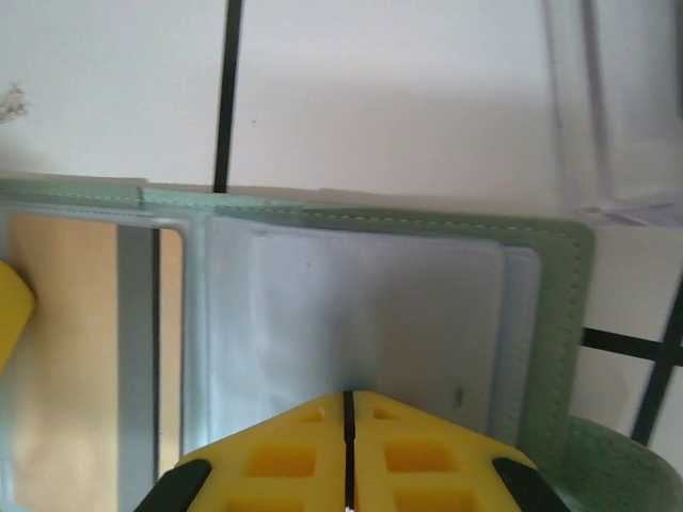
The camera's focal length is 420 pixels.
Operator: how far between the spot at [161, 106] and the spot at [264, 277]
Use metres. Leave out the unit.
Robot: 0.048
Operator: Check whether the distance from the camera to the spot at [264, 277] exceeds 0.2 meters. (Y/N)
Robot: N.
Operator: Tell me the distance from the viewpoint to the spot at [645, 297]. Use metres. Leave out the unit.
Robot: 0.081
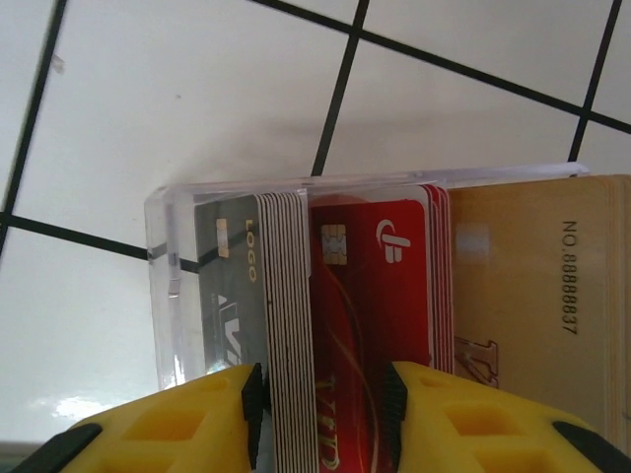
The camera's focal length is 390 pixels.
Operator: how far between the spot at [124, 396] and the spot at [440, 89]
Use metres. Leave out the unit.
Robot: 0.165
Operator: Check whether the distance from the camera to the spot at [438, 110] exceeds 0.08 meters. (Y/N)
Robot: Y.
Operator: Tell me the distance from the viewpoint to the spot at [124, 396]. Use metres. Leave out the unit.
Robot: 0.141
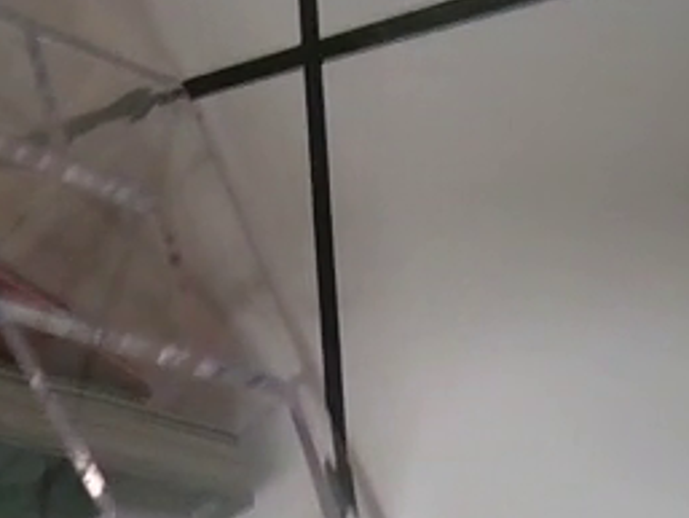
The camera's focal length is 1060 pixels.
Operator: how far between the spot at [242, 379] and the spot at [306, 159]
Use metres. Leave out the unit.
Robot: 0.039
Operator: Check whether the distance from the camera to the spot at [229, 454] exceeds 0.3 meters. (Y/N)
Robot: N.
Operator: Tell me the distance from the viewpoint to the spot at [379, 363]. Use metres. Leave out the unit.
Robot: 0.164
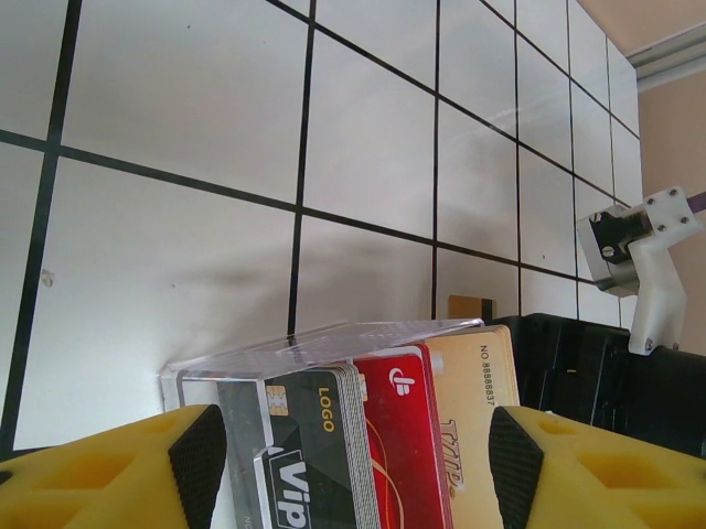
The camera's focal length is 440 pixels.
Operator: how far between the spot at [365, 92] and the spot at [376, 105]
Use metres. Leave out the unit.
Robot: 0.010
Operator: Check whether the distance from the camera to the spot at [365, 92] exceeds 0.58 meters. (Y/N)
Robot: N.
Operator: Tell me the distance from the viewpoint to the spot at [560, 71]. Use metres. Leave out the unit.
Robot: 0.416
